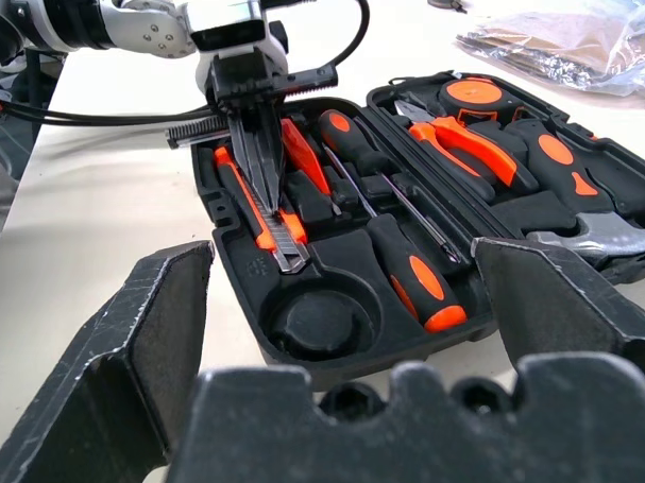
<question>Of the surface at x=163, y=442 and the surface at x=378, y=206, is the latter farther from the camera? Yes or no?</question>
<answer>Yes.</answer>
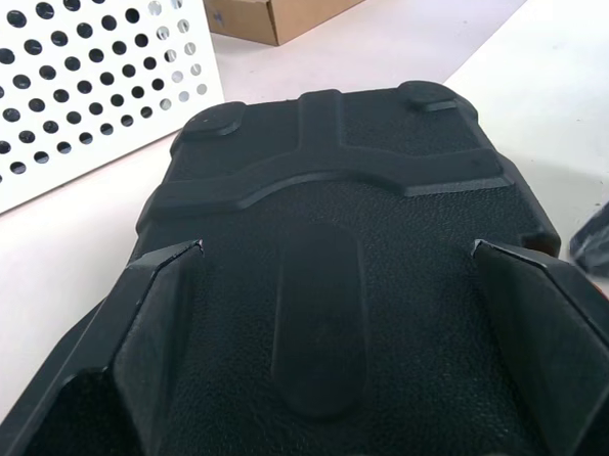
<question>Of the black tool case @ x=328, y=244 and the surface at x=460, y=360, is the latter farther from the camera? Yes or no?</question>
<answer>No.</answer>
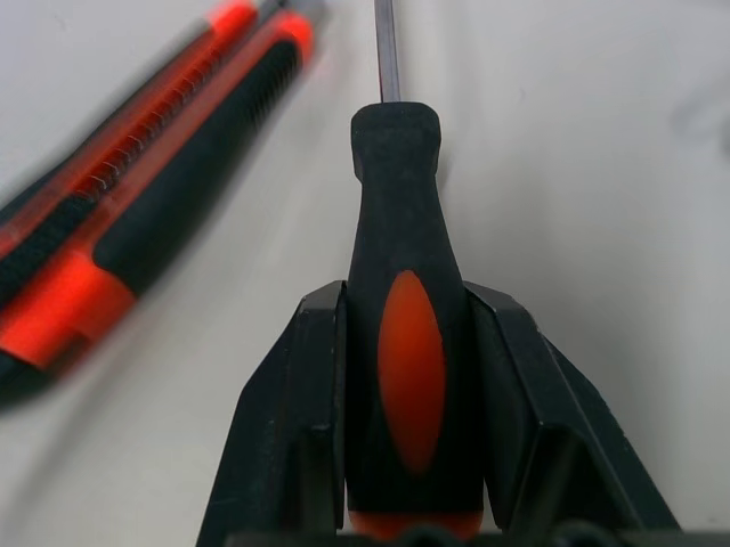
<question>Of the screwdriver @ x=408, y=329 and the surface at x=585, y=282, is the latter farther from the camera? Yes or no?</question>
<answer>Yes.</answer>
